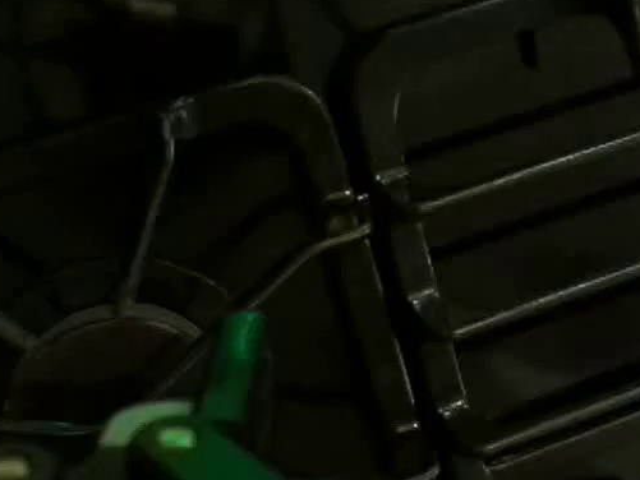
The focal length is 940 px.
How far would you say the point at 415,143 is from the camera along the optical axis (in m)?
0.38

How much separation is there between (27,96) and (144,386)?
11.7 cm

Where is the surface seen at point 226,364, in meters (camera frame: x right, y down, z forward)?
(-0.014, 0.018, 0.137)

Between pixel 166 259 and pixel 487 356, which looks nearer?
pixel 166 259

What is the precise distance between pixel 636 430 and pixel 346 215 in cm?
16.7

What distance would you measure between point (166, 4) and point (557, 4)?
0.490 ft

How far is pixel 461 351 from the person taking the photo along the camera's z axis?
0.40 m

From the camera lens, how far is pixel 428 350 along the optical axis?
37.5 centimetres

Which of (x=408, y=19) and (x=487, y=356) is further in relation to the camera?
(x=487, y=356)

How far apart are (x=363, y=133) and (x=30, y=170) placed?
0.12 m

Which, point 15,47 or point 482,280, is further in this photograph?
point 482,280

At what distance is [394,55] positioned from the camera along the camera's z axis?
353mm

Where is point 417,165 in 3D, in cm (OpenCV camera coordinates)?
(3.9, -3.0, 37.7)

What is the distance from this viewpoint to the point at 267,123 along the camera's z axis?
35.0 cm

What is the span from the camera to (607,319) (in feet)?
1.35

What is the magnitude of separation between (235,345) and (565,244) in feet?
0.93

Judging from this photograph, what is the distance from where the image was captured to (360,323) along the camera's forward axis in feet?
1.21

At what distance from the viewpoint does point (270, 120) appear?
350 millimetres

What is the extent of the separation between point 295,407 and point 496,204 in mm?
119

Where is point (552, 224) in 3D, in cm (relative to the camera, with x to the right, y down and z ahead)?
(9.9, -0.7, 39.9)

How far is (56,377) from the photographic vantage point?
1.146 feet
